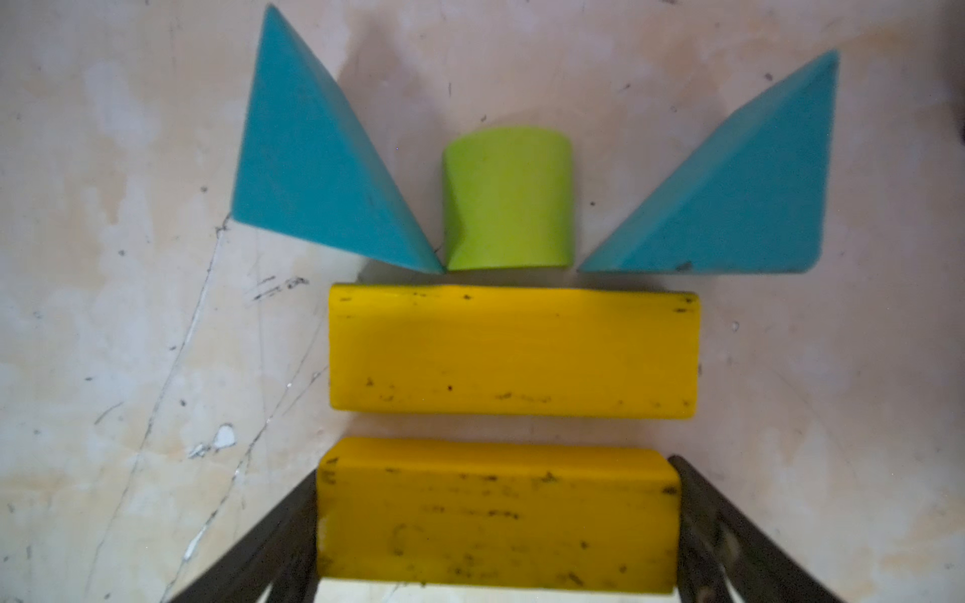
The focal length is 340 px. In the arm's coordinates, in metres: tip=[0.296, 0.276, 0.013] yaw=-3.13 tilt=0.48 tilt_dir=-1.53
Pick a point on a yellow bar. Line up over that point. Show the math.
Yellow bar: pixel (511, 355)
Where the gripper would land: (486, 490)
Offset right in the image ≈ 0.006 m
Offset up in the image ≈ 0.038 m
Image right, in the arm's axes = (cos(yaw), sin(yaw)) = (cos(-3.13), sin(-3.13)) = (-1.000, -0.012)
Image up, in the arm's axes = (-sin(yaw), cos(yaw)) = (0.012, -1.000)
Move = offset right * image right + offset up * image up = 0.006 * (-1.000, -0.012) + 0.038 * (0.012, -1.000) = (-0.006, -0.038) m
New position = tip + move = (0.296, 0.276) + (-0.006, -0.038) = (0.290, 0.238) m
Length of the move = sqrt((-0.006)^2 + (-0.038)^2) = 0.038 m
Lined up before the move (within 0.02 m)? 0.038 >= 0.02, so no
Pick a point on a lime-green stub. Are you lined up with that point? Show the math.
Lime-green stub: pixel (506, 199)
Where the gripper would land: (486, 490)
Offset right in the image ≈ 0.005 m
Offset up in the image ≈ 0.072 m
Image right, in the arm's axes = (cos(yaw), sin(yaw)) = (cos(-3.13), sin(-3.13)) = (-1.000, -0.012)
Image up, in the arm's axes = (-sin(yaw), cos(yaw)) = (0.012, -1.000)
Move = offset right * image right + offset up * image up = 0.005 * (-1.000, -0.012) + 0.072 * (0.012, -1.000) = (-0.004, -0.072) m
New position = tip + move = (0.296, 0.276) + (-0.004, -0.072) = (0.292, 0.204) m
Length of the move = sqrt((-0.004)^2 + (-0.072)^2) = 0.072 m
Lined up (within 0.02 m)? 0.072 >= 0.02, so no
